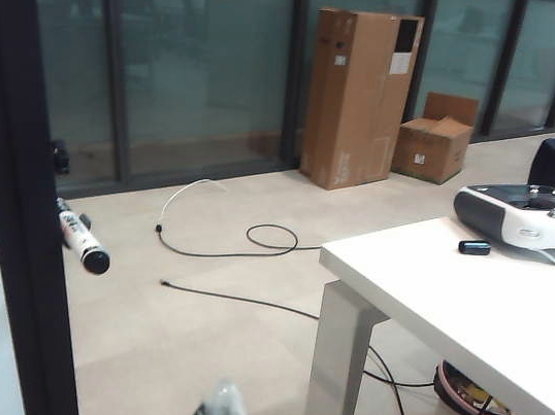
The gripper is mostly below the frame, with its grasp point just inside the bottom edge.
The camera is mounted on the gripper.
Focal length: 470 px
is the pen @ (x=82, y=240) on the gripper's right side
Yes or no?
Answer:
No.
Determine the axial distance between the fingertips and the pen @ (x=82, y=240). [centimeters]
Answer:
About 17.2 cm along the axis.
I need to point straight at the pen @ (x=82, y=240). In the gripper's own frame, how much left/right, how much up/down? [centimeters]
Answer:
It's 10.0 cm to the left and 7.2 cm down in the gripper's frame.
